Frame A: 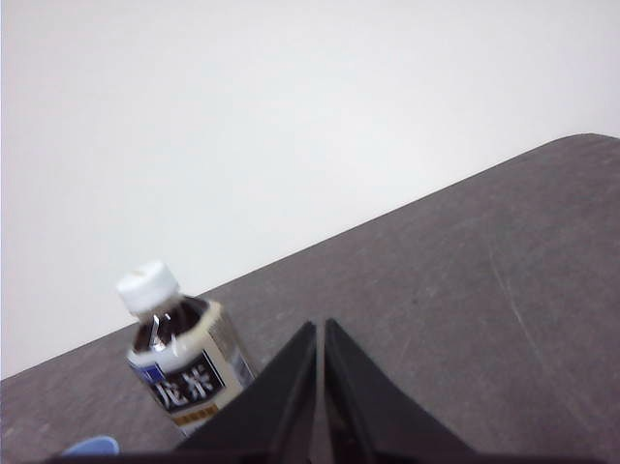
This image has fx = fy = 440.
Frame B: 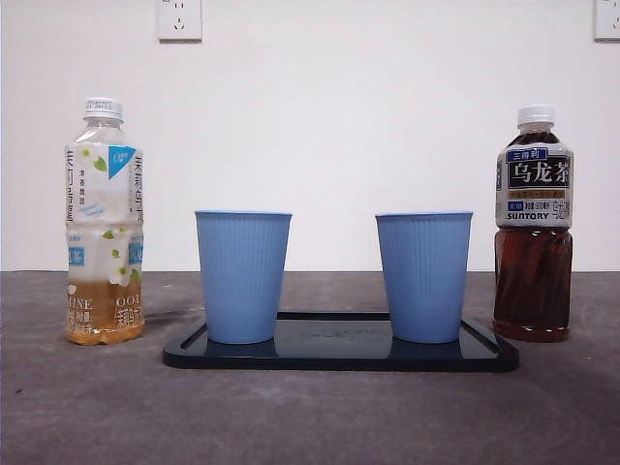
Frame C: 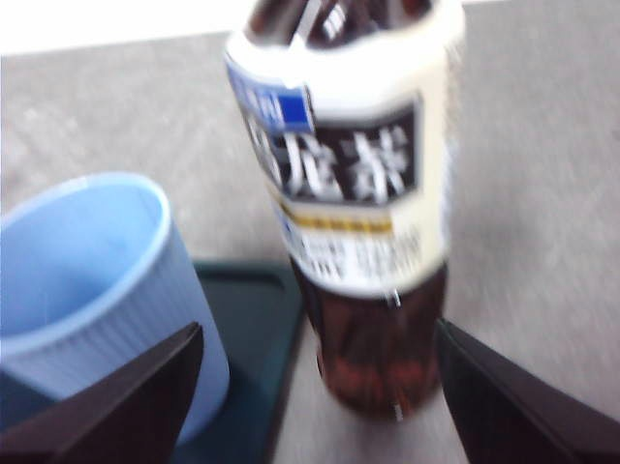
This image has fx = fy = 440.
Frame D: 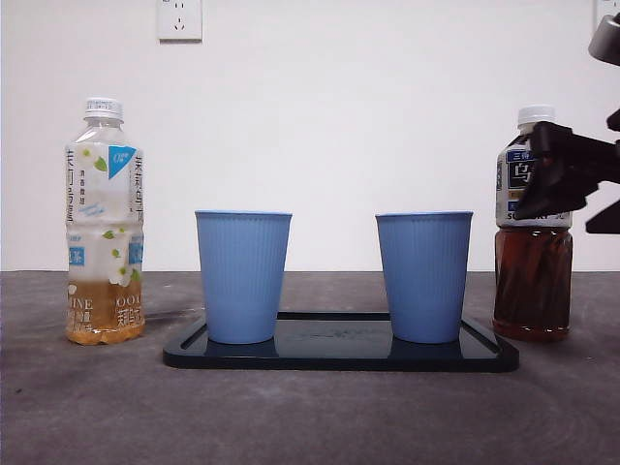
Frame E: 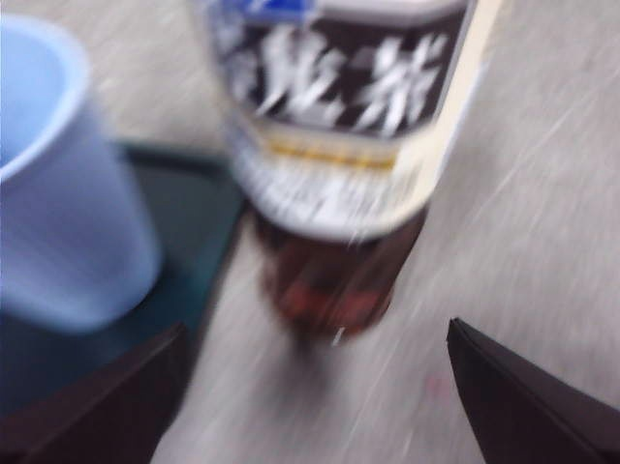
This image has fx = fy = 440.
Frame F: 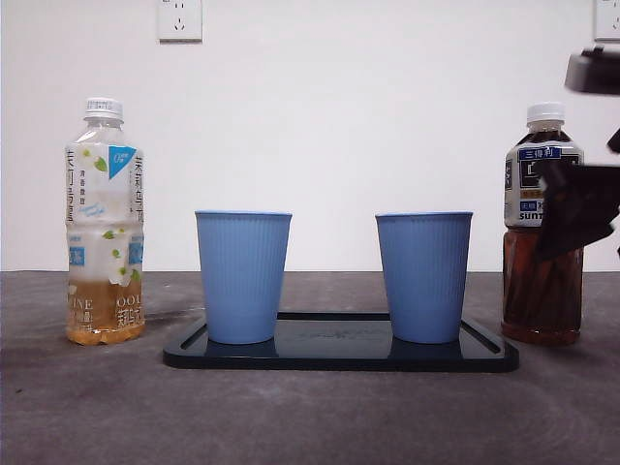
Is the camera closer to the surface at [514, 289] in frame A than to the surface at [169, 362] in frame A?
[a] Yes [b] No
[b]
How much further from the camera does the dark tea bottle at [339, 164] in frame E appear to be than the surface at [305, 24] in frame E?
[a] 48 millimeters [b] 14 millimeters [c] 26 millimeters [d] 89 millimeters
[c]
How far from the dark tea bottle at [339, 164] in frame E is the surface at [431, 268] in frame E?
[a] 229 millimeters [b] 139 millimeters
[b]
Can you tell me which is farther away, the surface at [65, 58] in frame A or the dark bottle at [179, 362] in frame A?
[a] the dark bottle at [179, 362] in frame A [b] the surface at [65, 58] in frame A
[b]
